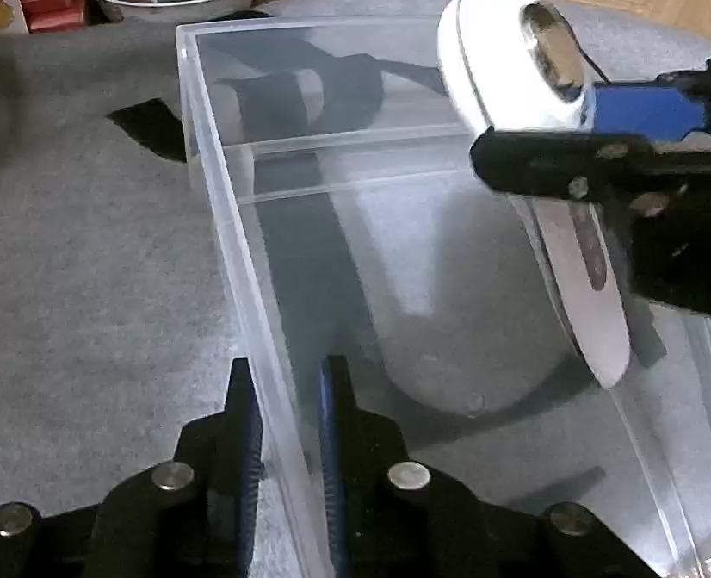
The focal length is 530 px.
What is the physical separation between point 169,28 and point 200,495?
0.770 ft

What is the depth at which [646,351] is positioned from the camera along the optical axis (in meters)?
0.21

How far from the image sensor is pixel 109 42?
0.22 m

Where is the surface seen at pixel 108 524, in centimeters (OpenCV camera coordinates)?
(-3.3, 3.4, 6.4)

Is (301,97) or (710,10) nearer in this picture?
(301,97)

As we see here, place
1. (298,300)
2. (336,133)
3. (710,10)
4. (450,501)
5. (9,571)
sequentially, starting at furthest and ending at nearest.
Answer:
(710,10), (336,133), (298,300), (450,501), (9,571)

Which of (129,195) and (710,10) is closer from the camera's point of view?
(129,195)

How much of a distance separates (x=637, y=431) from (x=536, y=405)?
0.05 meters

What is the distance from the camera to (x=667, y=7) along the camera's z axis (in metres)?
0.41

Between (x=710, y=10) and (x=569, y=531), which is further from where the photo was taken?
(x=710, y=10)

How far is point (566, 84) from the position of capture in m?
0.13

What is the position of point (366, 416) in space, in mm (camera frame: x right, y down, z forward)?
(2, 24, 99)

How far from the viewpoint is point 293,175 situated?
0.720ft

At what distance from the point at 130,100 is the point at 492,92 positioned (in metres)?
0.17

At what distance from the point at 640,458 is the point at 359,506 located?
161 millimetres

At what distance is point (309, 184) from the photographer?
22.2 cm

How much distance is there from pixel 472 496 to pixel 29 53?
10.10 inches

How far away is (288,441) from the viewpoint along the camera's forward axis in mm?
93

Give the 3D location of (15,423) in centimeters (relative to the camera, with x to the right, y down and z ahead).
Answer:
(-11.2, 4.8, 14.7)

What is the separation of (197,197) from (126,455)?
0.349ft

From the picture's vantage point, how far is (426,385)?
0.607 feet

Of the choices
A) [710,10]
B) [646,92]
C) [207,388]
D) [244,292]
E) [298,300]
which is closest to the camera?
[244,292]

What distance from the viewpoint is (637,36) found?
35.6 cm
